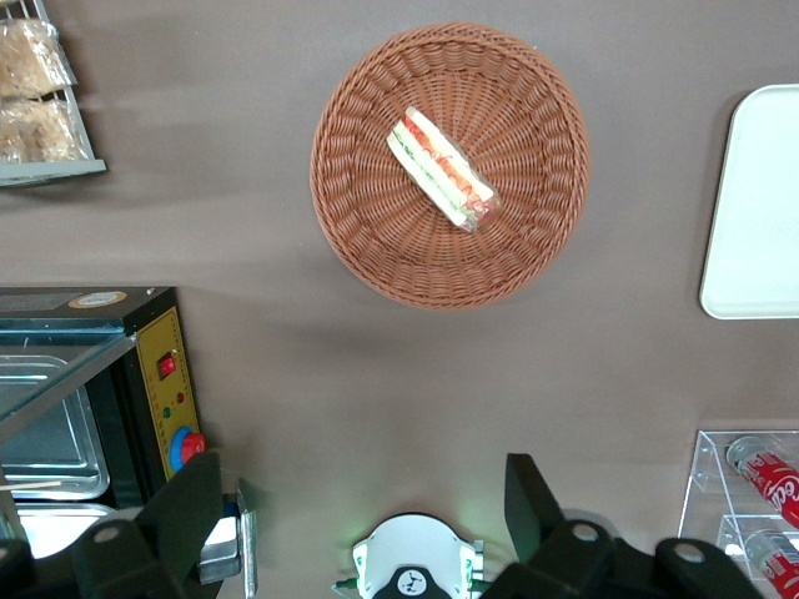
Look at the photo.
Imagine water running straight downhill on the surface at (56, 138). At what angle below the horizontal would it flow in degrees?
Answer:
10
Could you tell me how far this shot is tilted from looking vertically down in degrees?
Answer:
19
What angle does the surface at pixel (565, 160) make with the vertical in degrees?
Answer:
27
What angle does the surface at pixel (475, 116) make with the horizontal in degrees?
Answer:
5
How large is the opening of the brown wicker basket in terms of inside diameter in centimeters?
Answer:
27
